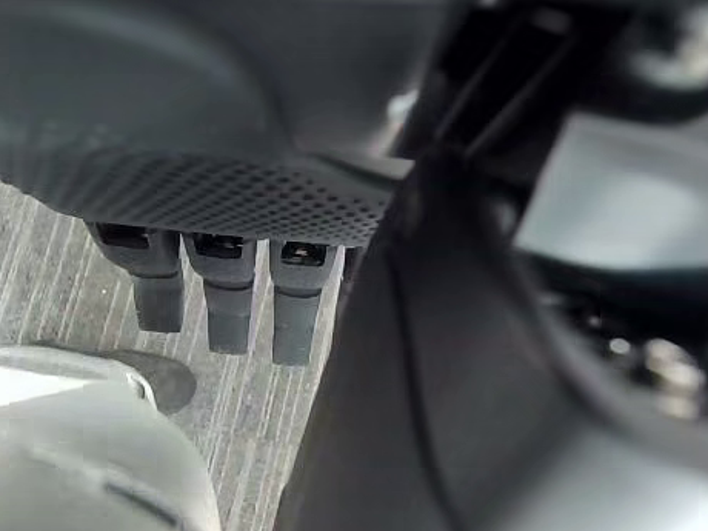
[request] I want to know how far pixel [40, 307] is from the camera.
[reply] 479mm.
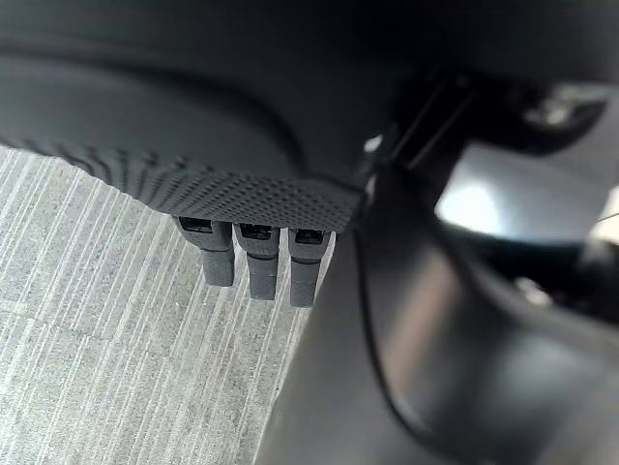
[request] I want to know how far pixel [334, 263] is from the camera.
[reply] 76mm.
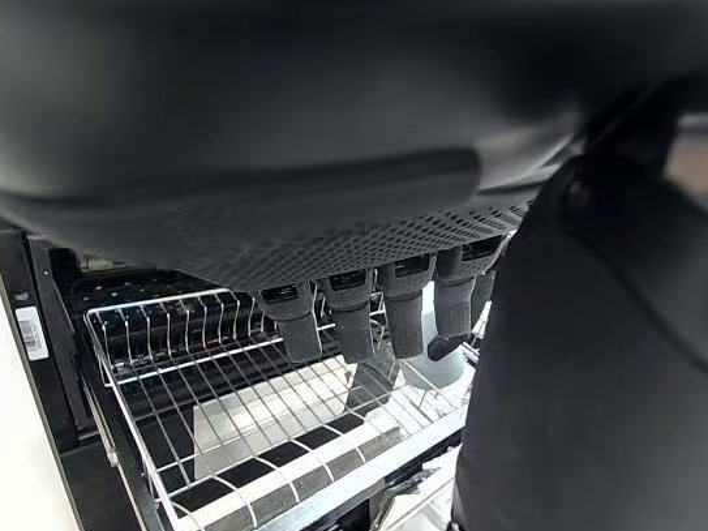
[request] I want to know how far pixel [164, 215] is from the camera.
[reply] 60mm.
